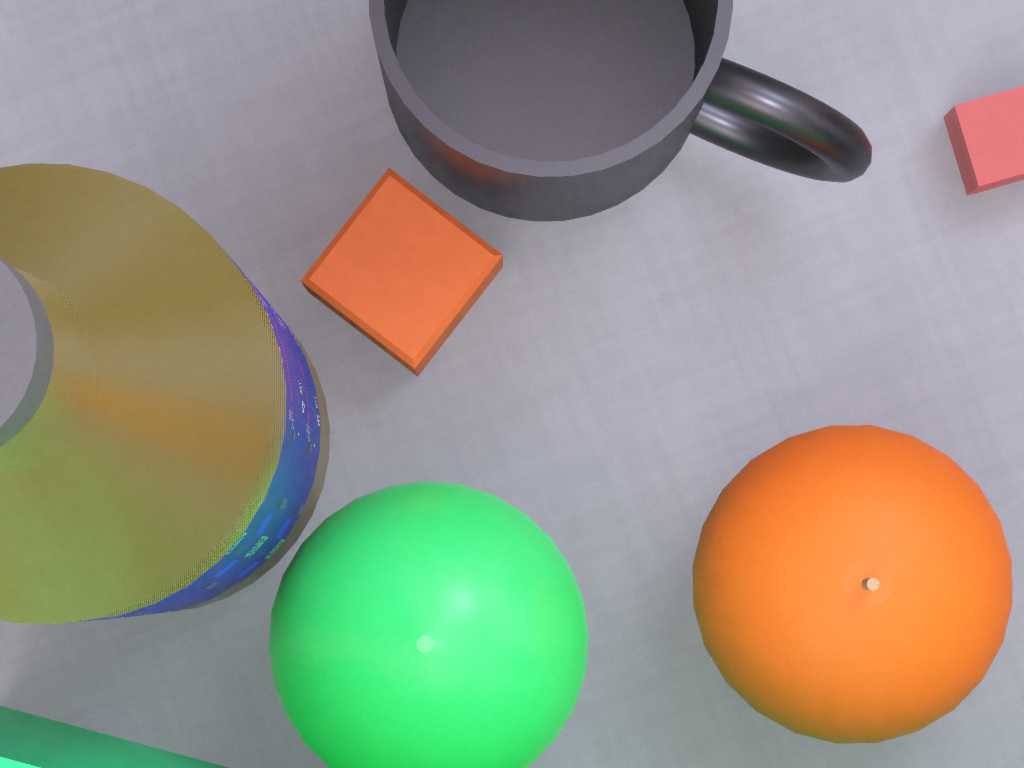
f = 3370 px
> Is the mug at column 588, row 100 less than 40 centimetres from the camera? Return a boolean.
false
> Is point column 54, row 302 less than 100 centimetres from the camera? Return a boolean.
true
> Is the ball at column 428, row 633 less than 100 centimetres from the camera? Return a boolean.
true
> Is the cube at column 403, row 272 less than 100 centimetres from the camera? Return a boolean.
true
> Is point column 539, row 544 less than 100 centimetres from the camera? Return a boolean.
true
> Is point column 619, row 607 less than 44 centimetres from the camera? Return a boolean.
false
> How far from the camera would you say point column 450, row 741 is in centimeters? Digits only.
68
